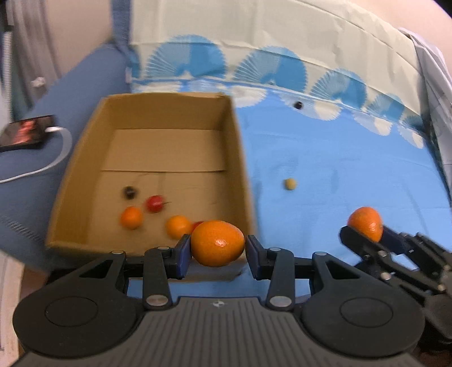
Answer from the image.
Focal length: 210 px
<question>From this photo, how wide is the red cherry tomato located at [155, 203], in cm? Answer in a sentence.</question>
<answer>The span of the red cherry tomato located at [155, 203] from edge to edge is 3.6 cm.</answer>
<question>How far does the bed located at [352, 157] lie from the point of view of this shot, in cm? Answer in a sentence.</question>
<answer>In this image, the depth of the bed located at [352, 157] is roughly 53.7 cm.</answer>
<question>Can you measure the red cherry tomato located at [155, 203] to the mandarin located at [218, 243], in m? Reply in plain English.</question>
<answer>Straight-line distance, the red cherry tomato located at [155, 203] to the mandarin located at [218, 243]: 0.249 m.</answer>
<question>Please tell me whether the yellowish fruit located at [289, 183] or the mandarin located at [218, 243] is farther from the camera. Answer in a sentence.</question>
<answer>Of the two, the yellowish fruit located at [289, 183] and the mandarin located at [218, 243], the farther is the yellowish fruit.</answer>
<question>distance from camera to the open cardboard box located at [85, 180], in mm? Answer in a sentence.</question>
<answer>In this image, the depth of the open cardboard box located at [85, 180] is roughly 324 mm.</answer>
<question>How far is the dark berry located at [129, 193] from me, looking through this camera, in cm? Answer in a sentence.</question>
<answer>The dark berry located at [129, 193] lies at roughly 35.9 cm from the camera.</answer>
